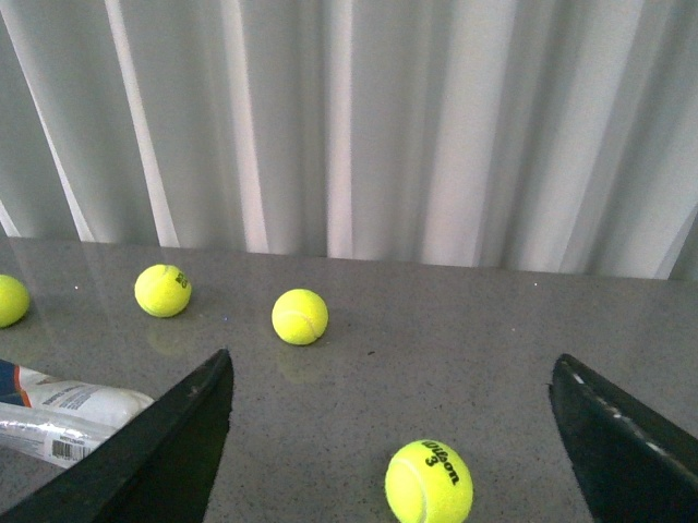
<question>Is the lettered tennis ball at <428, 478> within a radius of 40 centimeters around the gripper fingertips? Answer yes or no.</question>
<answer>Yes.</answer>
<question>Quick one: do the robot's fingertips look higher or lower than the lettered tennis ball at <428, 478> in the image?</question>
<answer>Higher.</answer>
